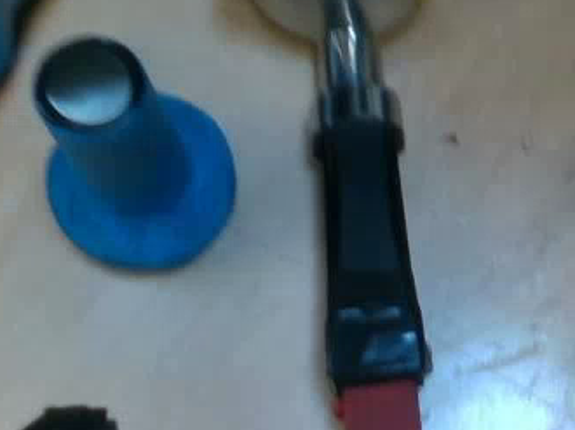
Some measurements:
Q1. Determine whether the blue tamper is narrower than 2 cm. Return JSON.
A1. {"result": false}

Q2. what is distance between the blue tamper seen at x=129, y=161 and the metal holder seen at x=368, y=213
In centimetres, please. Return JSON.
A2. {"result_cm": 6.3}

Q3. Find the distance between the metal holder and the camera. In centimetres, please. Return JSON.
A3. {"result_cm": 27.8}

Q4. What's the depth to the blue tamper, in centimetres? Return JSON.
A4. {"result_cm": 25.0}

